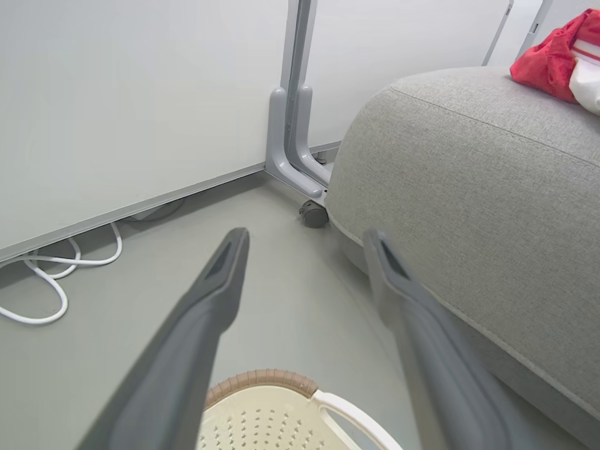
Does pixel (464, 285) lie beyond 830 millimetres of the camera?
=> no
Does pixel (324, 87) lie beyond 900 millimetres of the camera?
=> no
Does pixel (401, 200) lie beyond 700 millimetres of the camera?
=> no
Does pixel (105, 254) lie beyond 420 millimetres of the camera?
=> yes
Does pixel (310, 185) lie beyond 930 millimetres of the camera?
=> no
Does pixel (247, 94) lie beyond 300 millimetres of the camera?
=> yes
